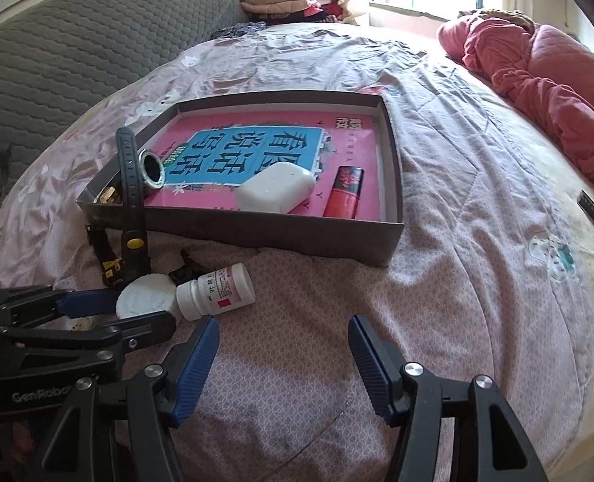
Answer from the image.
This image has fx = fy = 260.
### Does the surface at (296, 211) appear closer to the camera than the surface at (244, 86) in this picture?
Yes.

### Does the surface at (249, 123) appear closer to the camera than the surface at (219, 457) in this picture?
No.

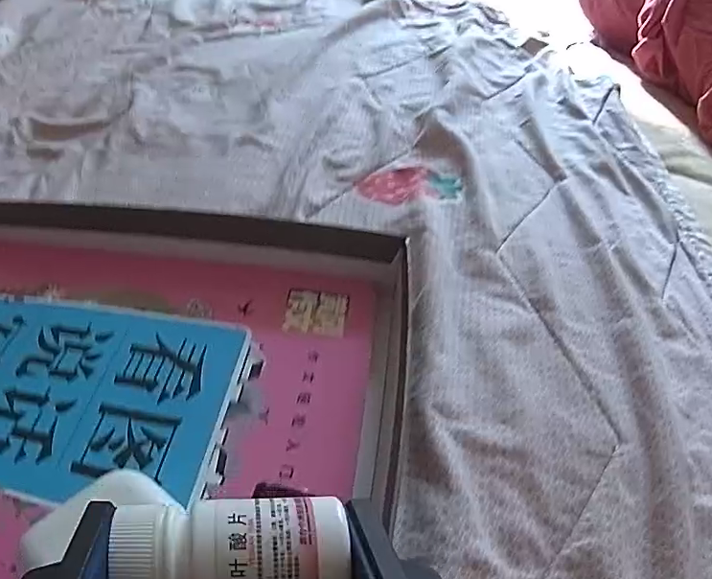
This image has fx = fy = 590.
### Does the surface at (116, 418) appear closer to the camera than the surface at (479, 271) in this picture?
Yes.

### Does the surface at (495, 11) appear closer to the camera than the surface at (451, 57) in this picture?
No.

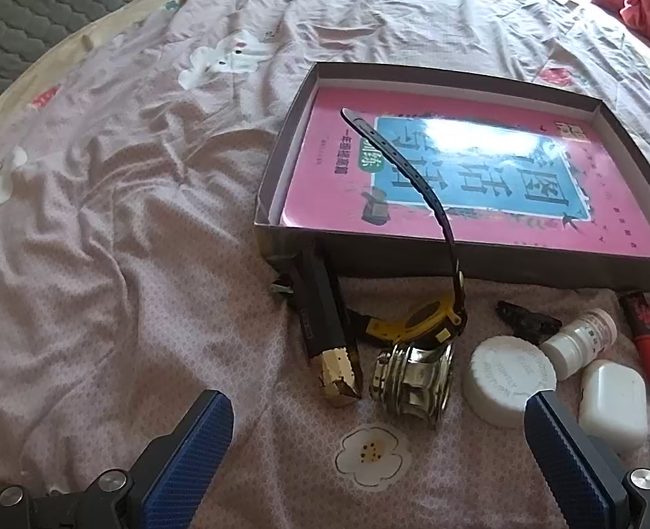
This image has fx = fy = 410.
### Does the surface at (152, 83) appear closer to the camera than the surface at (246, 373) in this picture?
No.

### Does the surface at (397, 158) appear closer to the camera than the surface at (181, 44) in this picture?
Yes.

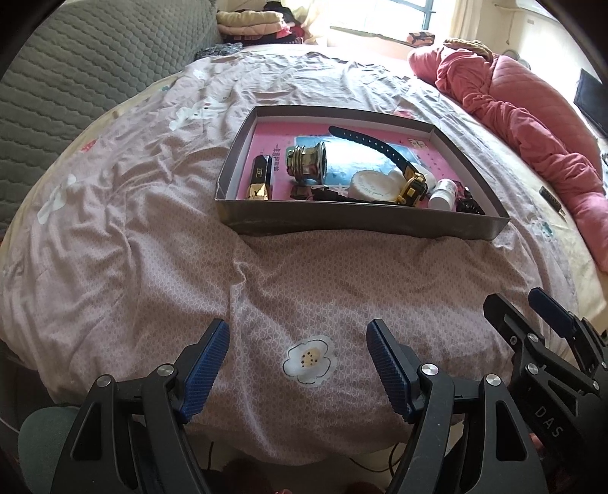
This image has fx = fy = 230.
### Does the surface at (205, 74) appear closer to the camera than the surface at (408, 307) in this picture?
No.

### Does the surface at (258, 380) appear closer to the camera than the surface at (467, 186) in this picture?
Yes.

